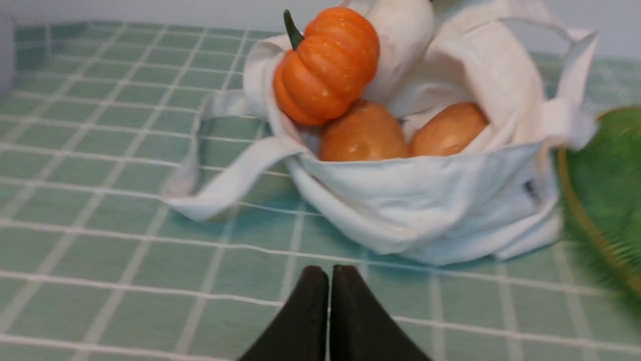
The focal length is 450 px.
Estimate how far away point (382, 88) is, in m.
0.356
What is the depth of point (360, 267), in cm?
29.5
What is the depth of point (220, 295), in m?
0.264
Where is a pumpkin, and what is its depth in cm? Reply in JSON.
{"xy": [326, 70], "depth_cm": 29.2}
